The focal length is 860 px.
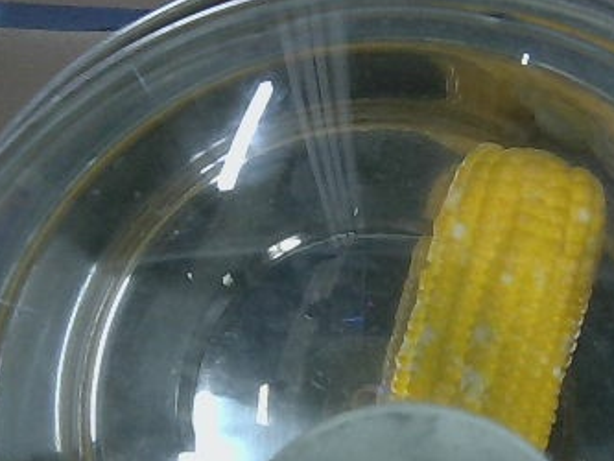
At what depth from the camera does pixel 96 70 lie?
19.7 cm

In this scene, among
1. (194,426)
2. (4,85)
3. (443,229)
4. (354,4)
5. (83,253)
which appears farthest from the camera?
(4,85)

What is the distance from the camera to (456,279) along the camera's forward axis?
24.0 cm

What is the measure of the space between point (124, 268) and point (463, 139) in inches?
4.08

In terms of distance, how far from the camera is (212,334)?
0.881ft

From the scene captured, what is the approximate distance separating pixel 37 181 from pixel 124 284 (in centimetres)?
4.9

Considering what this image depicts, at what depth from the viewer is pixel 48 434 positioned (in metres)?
0.238

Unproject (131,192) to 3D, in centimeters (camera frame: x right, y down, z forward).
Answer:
(-4.3, -0.9, 21.7)

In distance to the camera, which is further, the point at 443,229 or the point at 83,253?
the point at 443,229

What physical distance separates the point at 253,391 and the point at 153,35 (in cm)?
12.5

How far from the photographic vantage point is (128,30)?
19.7cm

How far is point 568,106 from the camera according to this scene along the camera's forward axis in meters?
0.217

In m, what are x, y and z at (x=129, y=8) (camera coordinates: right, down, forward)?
(-0.067, -0.085, 0.338)

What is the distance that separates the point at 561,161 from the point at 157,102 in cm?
11.3

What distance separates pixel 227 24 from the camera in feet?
0.632

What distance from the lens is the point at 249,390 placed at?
27.7cm

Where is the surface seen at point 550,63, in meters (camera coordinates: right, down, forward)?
(0.059, -0.040, 0.207)

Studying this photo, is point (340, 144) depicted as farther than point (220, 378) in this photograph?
No

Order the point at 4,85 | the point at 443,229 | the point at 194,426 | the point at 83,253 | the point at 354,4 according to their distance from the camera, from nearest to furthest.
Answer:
the point at 354,4 → the point at 83,253 → the point at 443,229 → the point at 194,426 → the point at 4,85

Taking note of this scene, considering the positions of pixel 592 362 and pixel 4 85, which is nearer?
pixel 592 362

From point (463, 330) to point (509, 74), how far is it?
0.070 metres

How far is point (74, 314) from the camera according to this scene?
23.3 cm

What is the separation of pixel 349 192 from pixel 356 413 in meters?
0.112
